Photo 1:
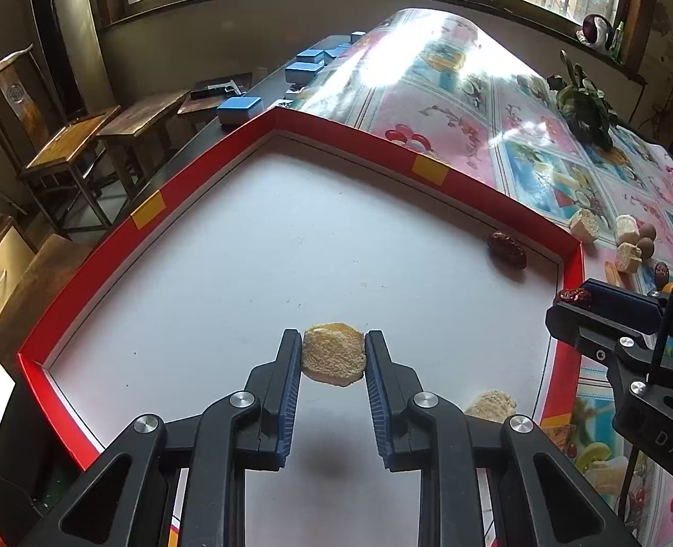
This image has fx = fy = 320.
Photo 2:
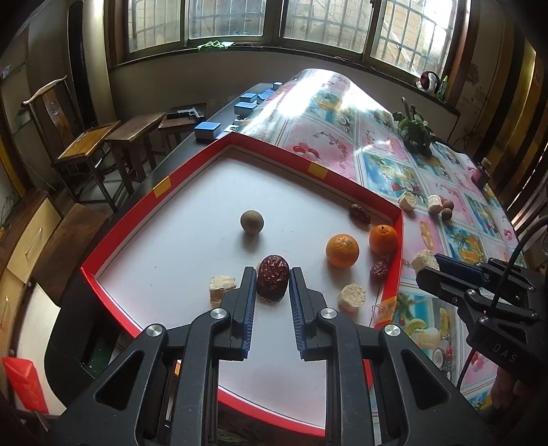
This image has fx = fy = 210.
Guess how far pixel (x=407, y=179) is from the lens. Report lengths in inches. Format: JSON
{"answer_in": 13}
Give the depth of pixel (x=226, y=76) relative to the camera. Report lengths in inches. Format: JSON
{"answer_in": 43}
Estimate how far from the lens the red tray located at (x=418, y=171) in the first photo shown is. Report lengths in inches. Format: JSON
{"answer_in": 8}
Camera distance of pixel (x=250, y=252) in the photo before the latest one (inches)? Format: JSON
{"answer_in": 7}
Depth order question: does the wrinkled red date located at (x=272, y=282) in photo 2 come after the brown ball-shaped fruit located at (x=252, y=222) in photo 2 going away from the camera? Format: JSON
{"answer": false}
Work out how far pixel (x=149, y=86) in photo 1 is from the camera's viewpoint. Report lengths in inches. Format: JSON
{"answer_in": 50}
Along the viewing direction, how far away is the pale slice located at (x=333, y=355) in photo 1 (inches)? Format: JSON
{"answer_in": 5}
